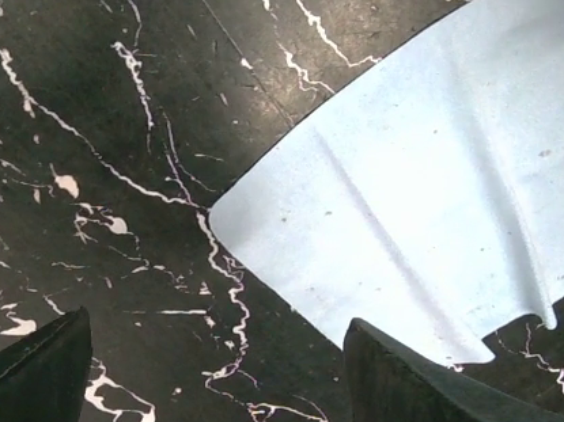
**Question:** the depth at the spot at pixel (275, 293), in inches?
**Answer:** 8 inches.

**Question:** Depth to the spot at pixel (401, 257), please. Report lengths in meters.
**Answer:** 0.22 meters.

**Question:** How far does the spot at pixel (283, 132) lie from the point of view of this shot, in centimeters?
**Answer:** 18 centimeters.

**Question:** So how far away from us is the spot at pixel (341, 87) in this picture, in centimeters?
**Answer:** 18 centimeters.

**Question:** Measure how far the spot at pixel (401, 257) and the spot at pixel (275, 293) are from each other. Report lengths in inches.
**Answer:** 2 inches.

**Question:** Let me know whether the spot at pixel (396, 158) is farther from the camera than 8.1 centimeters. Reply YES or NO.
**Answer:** YES.

